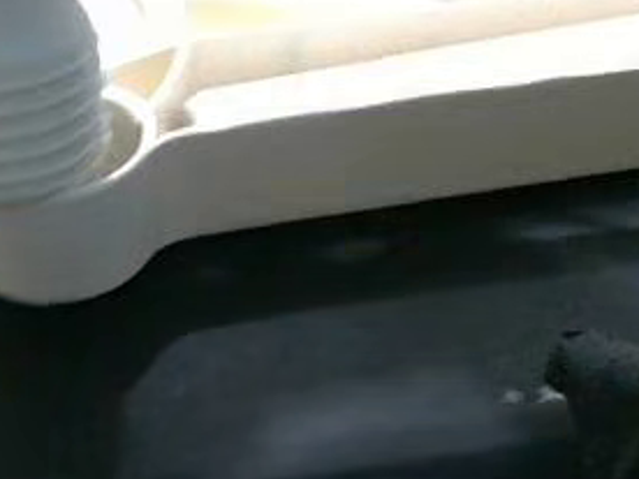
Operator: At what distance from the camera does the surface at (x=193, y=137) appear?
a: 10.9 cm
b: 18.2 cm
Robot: b
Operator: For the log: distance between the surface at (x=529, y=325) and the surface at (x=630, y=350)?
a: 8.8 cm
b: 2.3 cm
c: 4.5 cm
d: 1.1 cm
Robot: a
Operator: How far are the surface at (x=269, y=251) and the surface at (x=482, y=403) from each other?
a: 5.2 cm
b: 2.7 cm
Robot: a
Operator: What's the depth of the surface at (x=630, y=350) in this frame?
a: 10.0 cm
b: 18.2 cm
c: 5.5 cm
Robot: a
